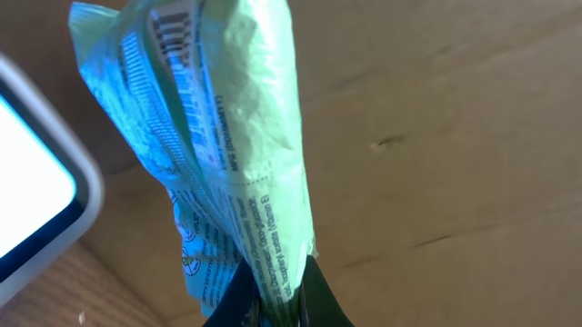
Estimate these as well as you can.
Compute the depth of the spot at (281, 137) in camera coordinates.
7.1 cm

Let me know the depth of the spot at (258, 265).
7.1 cm

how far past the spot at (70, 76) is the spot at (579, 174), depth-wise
3.8 cm

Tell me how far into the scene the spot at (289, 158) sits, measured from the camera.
7.4 cm

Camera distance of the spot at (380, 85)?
18.2 cm

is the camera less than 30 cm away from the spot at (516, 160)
yes

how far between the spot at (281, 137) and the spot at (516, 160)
21.0 cm

